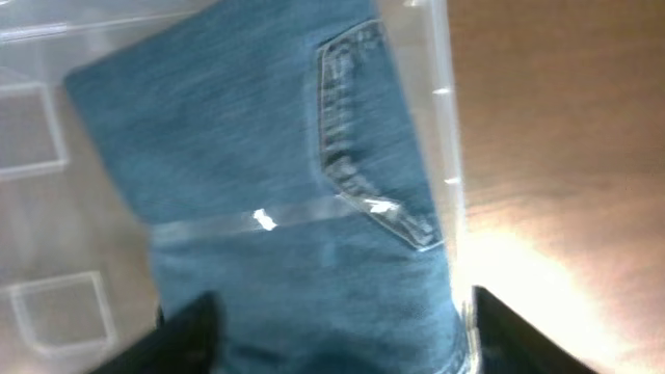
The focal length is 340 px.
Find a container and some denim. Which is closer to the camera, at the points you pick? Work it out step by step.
Container: at (75, 274), depth ≈ 30.9 cm
Denim: at (243, 112), depth ≈ 18.8 cm
Depths: 18.8 < 30.9
Closer to the camera: denim
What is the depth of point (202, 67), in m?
0.187
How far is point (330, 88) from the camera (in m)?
0.182
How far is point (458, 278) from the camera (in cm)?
34.2
